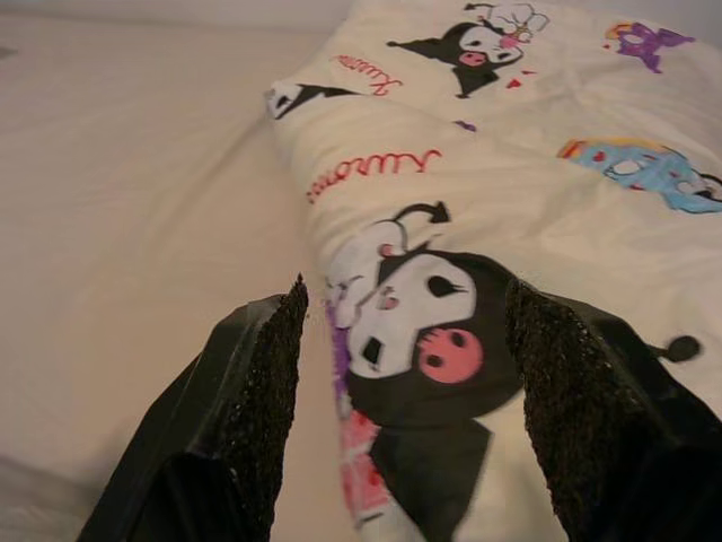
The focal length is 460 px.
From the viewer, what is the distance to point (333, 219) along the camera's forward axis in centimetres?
41.7

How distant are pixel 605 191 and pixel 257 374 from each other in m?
0.400

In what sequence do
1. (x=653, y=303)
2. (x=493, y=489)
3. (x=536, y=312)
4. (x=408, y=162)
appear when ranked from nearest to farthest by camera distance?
(x=536, y=312) → (x=493, y=489) → (x=653, y=303) → (x=408, y=162)

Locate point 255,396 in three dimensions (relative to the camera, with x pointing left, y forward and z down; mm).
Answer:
(16, 72, 20)

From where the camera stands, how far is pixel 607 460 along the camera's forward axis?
0.067 meters

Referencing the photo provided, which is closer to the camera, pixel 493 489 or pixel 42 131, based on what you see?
pixel 493 489

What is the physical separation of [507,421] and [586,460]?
20.2 cm

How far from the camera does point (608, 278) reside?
0.324m

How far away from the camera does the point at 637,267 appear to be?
32.6cm

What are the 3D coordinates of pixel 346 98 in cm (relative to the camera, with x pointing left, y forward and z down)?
(1.3, 51.9, -19.5)

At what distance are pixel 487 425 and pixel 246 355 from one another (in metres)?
0.223

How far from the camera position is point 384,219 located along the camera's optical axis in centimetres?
38.1

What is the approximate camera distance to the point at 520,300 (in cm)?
10.5

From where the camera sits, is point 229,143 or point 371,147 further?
point 229,143

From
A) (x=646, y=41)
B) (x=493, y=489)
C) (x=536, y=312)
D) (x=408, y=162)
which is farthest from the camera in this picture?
(x=646, y=41)

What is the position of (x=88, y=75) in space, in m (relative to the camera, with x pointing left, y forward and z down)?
(0.538, 0.912, -0.391)

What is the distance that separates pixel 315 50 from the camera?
0.892 metres

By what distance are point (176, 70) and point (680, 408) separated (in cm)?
100.4

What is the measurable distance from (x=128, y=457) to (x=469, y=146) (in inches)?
17.29

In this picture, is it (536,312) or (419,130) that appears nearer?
(536,312)

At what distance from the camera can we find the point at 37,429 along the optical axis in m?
0.421

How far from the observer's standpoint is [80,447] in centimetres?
40.6

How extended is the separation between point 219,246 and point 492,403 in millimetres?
387
